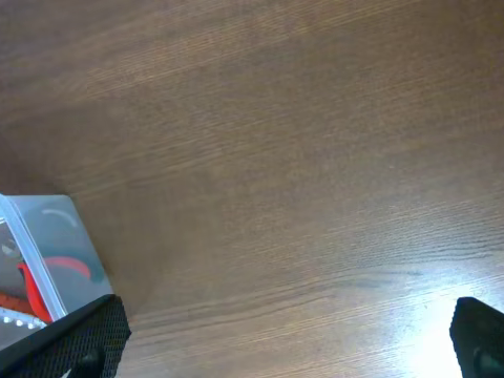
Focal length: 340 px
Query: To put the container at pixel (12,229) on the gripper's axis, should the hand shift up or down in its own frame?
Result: Down.
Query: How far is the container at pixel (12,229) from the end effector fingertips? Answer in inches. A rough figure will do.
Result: About 11 inches.
